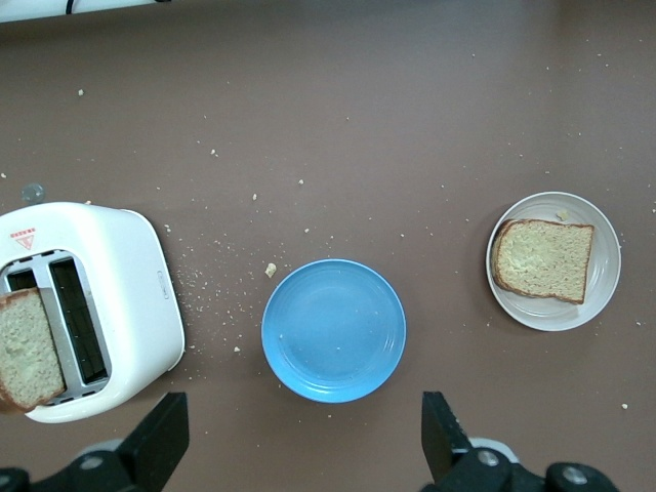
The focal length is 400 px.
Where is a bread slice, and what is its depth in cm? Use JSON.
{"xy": [540, 256], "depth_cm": 55.6}
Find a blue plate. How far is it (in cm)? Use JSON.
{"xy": [333, 323], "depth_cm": 56.1}
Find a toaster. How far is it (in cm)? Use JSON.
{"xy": [94, 261], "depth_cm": 39.4}
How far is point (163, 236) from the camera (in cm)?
55.6
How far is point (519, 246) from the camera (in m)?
0.55
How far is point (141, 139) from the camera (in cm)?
55.4
